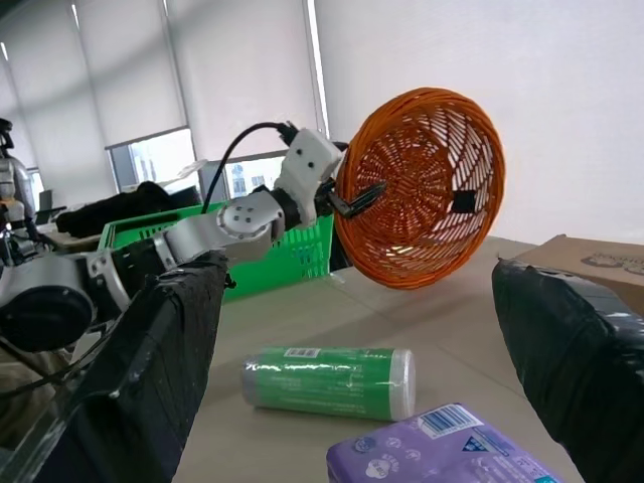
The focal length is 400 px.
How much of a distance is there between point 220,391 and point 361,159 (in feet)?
0.92

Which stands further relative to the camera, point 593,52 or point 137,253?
point 593,52

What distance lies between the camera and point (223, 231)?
36.2cm

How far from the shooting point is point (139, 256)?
1.152 feet

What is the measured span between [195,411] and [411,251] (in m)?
0.46

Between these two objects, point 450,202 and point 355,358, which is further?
point 450,202

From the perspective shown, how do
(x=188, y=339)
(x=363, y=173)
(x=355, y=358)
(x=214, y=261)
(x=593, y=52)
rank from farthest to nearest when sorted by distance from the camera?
(x=593, y=52), (x=363, y=173), (x=355, y=358), (x=214, y=261), (x=188, y=339)

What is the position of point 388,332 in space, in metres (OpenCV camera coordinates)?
(0.081, 0.097, 0.434)

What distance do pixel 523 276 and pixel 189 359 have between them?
0.236 feet

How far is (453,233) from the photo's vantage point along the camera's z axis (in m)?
0.51

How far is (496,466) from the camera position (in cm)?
18.5

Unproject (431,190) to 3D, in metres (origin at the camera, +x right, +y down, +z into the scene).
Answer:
(0.147, -0.066, 0.502)

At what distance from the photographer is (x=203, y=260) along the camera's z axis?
0.315 ft

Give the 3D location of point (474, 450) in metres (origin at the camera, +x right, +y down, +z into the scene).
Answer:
(0.079, 0.102, 0.196)

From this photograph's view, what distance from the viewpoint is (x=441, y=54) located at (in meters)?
0.89

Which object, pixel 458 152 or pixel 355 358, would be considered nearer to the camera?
pixel 355 358

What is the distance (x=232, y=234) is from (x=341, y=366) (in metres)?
0.15

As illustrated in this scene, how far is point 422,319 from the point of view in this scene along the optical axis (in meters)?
0.45

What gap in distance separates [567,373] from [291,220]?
1.105 ft

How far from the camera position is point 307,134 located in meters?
0.38

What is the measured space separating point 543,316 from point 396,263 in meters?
0.43

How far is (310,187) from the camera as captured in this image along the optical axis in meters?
0.39

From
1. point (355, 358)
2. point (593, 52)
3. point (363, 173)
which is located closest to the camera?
point (355, 358)
